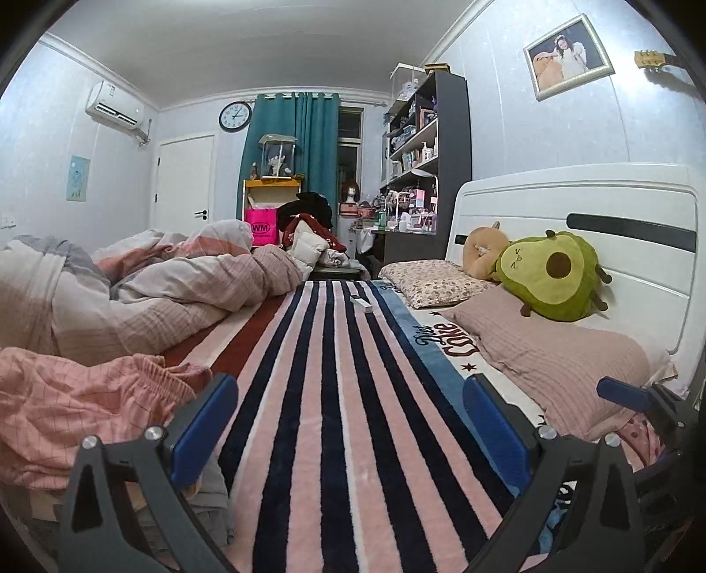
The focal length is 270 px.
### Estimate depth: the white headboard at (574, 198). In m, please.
0.67 m

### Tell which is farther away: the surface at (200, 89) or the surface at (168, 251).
the surface at (200, 89)

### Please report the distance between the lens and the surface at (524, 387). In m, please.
0.44 m

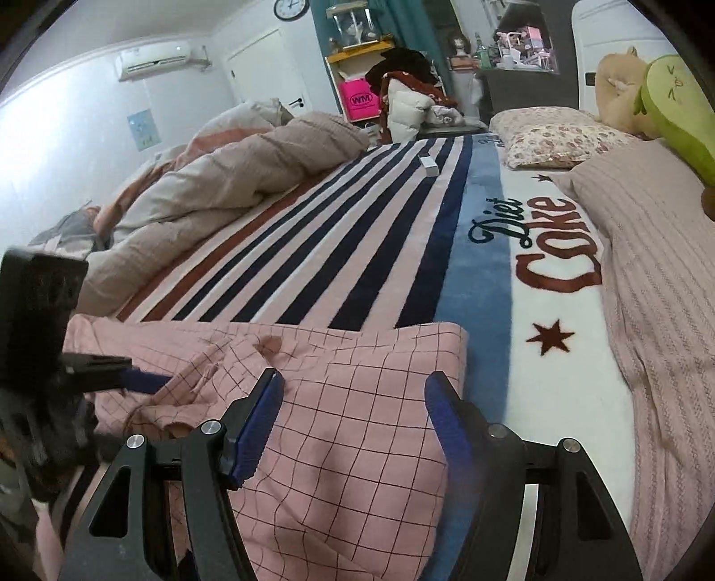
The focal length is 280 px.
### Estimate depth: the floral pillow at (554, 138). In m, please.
0.37 m

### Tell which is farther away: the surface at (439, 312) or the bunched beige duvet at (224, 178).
the bunched beige duvet at (224, 178)

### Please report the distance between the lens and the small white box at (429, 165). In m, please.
0.53 m

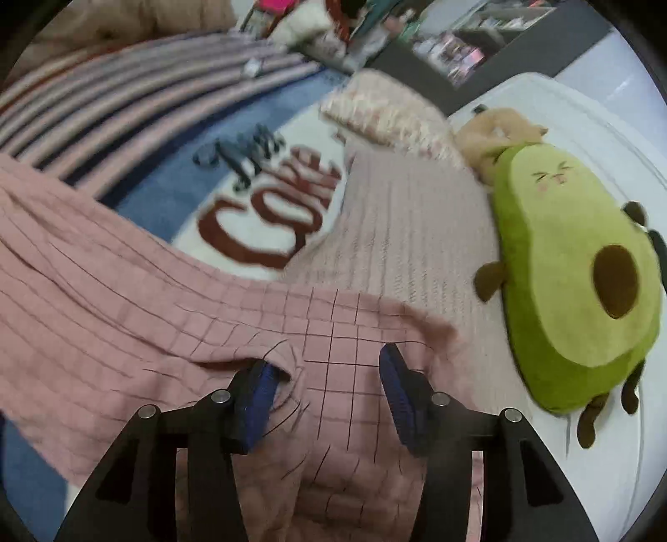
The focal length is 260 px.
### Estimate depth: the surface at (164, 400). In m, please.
0.11 m

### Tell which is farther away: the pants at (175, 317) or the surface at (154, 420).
the pants at (175, 317)

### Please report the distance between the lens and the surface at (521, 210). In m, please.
0.23 m

